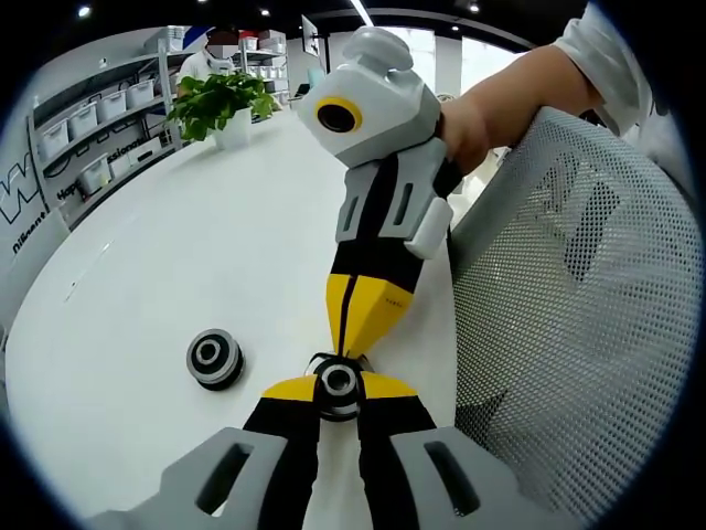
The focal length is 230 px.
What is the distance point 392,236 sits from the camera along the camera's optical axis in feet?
0.37

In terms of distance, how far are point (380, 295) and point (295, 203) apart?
230 millimetres

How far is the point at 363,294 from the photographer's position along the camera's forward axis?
0.395ft

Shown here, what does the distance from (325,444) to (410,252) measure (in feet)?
0.39

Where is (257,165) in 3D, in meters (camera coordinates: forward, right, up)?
(0.449, -0.193, 0.223)

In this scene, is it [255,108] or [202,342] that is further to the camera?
[255,108]

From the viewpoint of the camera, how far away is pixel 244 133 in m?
0.63

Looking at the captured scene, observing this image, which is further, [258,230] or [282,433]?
[258,230]

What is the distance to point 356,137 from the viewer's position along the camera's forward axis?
0.12 meters

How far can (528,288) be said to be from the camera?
0.468 ft

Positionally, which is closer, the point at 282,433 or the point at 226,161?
the point at 282,433

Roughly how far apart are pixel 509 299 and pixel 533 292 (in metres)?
0.03

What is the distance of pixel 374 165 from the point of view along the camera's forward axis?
0.455 ft

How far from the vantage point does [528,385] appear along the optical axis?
4.23 inches

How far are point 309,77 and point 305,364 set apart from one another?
6.914 feet

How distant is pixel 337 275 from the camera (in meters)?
0.14

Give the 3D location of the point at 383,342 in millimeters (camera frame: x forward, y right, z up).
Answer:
(158, 26, -53)
